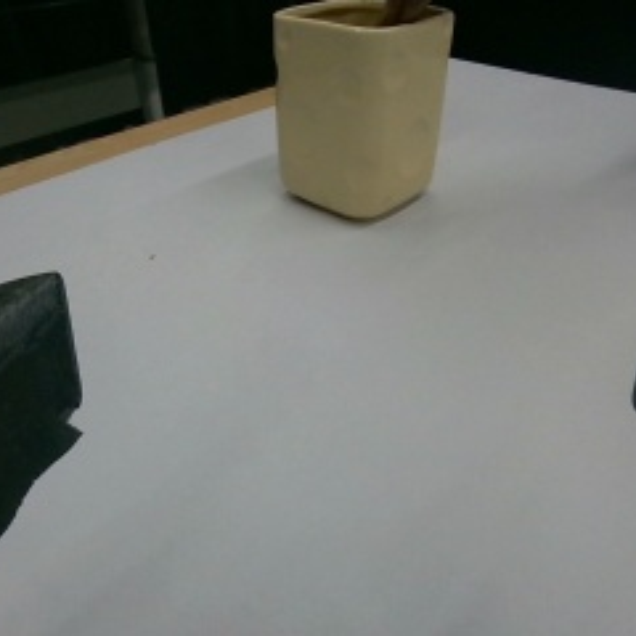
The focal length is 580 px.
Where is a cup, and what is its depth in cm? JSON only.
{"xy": [359, 70], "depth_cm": 29.8}
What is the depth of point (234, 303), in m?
0.290
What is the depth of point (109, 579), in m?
0.175
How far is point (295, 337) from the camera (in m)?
0.269
